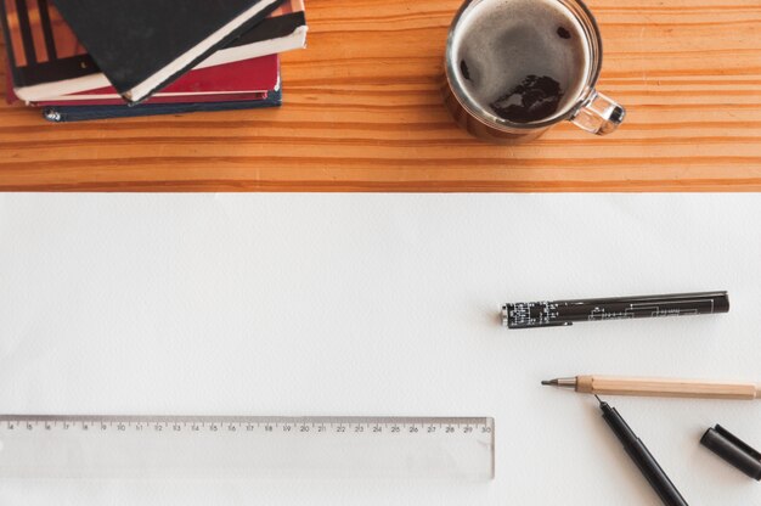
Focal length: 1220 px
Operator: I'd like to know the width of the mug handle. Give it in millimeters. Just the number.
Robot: 28
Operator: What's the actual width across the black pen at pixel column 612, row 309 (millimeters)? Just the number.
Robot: 12
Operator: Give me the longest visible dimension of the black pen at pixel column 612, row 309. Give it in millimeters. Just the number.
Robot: 124
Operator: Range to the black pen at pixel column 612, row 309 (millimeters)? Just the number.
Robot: 664
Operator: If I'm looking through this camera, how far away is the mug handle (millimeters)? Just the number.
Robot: 631
